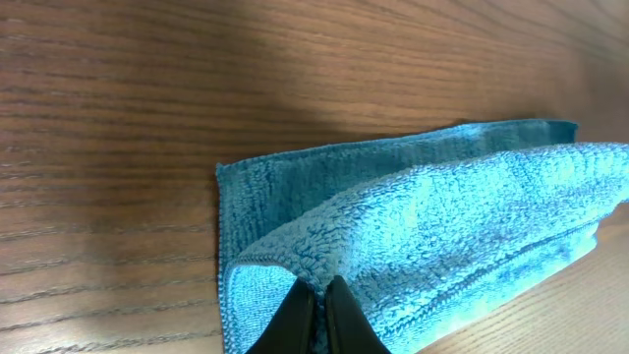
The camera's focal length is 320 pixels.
How far into the scene is the spot at pixel 366,62, counting from the camera?
Answer:
186 mm or so.
Who's farther from the camera here, the spot at pixel 209,148 or the spot at pixel 335,92?
Answer:
The spot at pixel 335,92.
Would you say the spot at pixel 363,185 lies more than 270 mm from where the camera is? Answer yes or no.
Answer:
no
